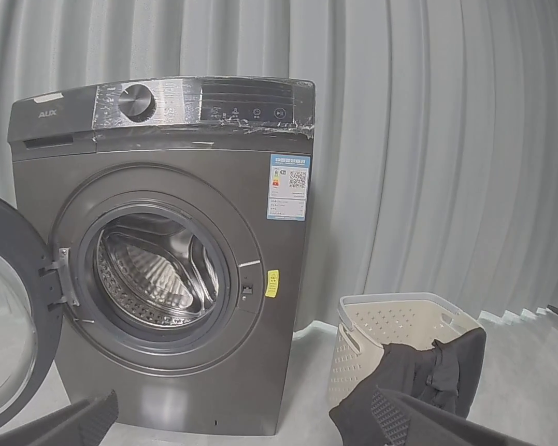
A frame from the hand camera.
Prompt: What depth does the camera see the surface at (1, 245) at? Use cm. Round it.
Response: 31 cm, roughly.

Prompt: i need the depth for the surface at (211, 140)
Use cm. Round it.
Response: Roughly 44 cm.

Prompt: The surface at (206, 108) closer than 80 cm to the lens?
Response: yes

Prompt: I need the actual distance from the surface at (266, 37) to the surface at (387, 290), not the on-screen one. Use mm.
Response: Roughly 1143 mm.

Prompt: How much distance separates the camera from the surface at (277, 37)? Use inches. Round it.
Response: It's about 36 in away.

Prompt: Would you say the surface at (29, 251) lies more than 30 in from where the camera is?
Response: no

